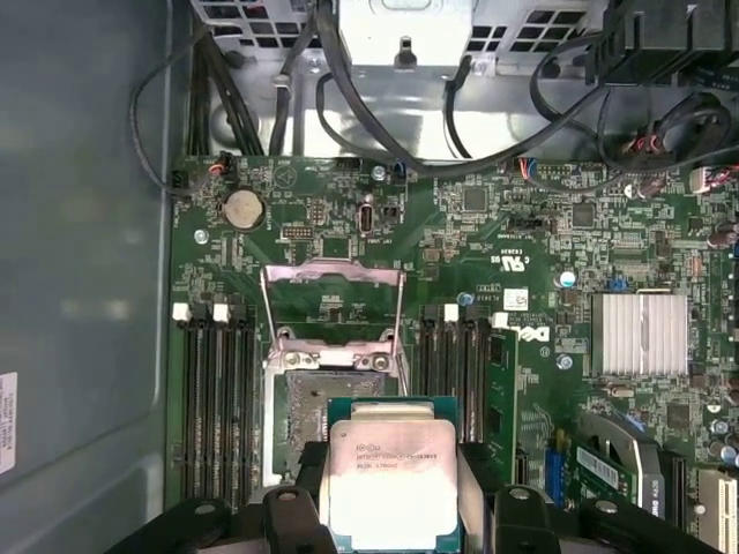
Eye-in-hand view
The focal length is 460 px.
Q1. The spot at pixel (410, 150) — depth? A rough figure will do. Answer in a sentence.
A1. The spot at pixel (410, 150) lies at roughly 26 cm from the camera.

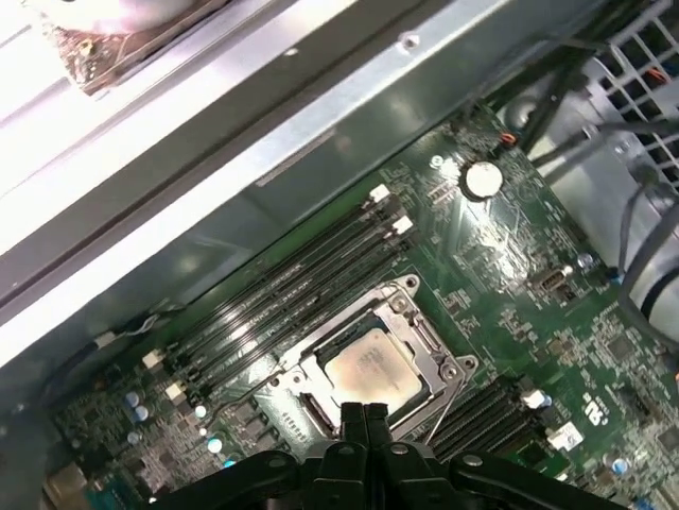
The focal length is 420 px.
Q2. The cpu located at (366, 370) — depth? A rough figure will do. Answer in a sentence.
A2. The cpu located at (366, 370) lies at roughly 23 cm from the camera.

